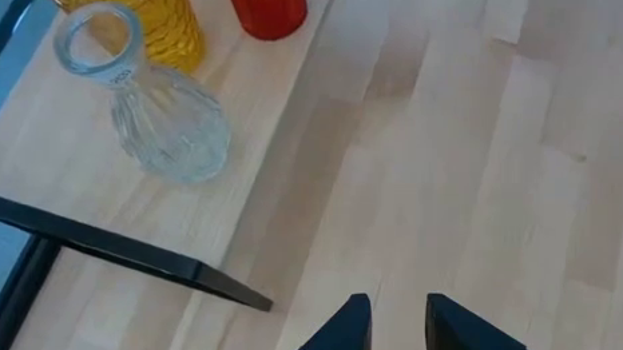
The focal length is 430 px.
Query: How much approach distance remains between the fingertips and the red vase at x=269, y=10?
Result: about 8.7 inches
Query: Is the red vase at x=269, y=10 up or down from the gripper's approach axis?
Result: up
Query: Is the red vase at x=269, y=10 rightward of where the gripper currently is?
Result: no
